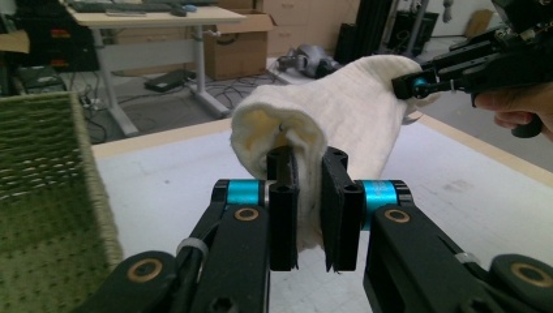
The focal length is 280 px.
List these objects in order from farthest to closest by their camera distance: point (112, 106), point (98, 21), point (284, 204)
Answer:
point (112, 106) > point (98, 21) > point (284, 204)

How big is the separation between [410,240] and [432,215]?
14.21 inches

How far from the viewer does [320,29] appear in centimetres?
318.3

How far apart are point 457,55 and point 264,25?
2361 millimetres

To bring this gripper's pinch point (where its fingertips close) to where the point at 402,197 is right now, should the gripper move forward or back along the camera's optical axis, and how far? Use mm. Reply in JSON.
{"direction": "back", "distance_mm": 34}

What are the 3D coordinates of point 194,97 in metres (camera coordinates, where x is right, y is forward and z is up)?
(-0.620, 2.146, 0.451)

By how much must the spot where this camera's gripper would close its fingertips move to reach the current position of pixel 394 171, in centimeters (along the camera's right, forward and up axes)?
(17.6, 33.3, -1.6)

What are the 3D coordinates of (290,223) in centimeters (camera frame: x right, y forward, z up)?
(0.4, 7.8, -1.8)

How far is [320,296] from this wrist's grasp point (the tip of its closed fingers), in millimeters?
200

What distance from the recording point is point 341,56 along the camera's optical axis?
10.574ft

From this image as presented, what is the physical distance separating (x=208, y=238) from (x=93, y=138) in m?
1.838

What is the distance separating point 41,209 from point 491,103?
48.2cm

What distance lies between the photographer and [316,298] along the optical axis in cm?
26.4

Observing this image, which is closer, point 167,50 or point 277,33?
point 167,50

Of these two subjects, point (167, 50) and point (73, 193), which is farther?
point (167, 50)

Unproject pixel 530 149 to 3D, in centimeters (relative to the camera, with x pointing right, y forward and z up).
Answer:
(176.8, 196.0, 5.1)

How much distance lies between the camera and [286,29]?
2955 mm

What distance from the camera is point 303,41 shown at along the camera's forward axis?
3138mm

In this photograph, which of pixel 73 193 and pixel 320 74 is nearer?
pixel 73 193

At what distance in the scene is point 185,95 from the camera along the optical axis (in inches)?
85.38

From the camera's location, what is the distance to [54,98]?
29.2 centimetres

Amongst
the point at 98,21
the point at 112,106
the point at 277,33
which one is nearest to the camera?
the point at 98,21

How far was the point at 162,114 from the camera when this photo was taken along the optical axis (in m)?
1.892

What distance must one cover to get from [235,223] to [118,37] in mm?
2101

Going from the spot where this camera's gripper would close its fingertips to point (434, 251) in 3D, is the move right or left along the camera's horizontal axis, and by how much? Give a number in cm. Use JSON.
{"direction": "right", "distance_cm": 2.3}

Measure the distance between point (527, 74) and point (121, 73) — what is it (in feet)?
8.753

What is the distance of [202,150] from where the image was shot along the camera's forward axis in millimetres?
448
